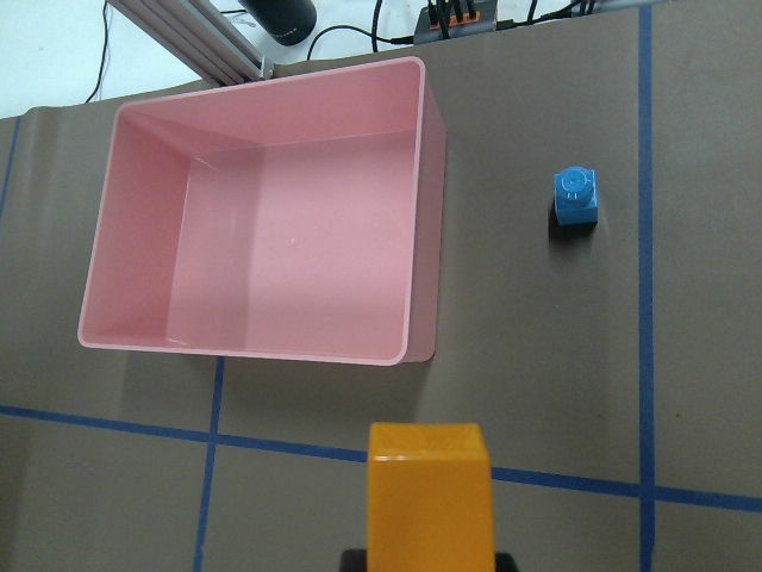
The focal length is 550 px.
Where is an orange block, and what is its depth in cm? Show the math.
Location: (430, 479)
Edge pixels: (368, 497), (491, 497)
Apparent span = 491 − 368 = 123 px
Actual span ≈ 3.1 cm
Depth = focal length × actual span / apparent span = 550 × 3.1 / 123 = 13.9 cm
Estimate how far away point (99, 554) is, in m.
0.574
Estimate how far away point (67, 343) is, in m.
0.651
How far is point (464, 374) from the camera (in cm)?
46.9
